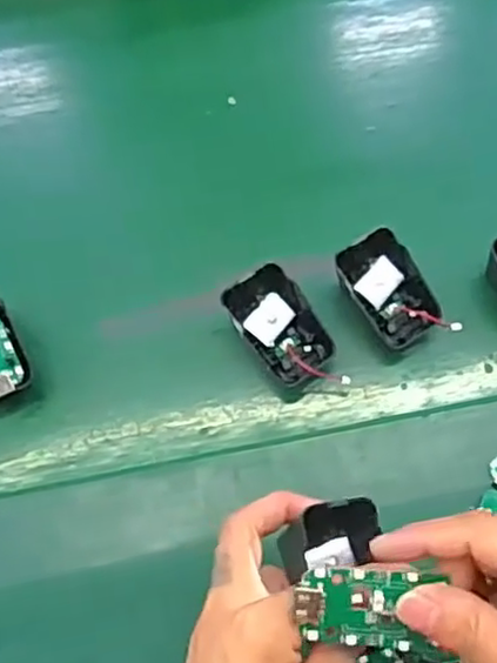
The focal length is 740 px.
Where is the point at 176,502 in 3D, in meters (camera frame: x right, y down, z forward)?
(-0.040, 0.099, 0.426)

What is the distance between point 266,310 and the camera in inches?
17.88

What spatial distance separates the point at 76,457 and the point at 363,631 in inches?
8.89

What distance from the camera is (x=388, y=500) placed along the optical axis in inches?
16.06

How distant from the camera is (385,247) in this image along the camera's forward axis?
45.8 centimetres

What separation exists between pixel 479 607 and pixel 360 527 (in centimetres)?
7.9

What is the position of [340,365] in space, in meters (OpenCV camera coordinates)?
(0.059, 0.022, 0.466)

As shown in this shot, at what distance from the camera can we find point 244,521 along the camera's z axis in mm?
328

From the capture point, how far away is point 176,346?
504 millimetres

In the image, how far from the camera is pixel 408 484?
0.412 metres

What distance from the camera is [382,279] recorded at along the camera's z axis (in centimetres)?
46.3

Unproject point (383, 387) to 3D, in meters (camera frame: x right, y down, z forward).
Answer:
(0.085, 0.036, 0.453)

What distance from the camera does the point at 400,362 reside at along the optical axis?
0.462 metres

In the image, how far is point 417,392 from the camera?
44.6 cm

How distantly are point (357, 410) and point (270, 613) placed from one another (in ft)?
0.602
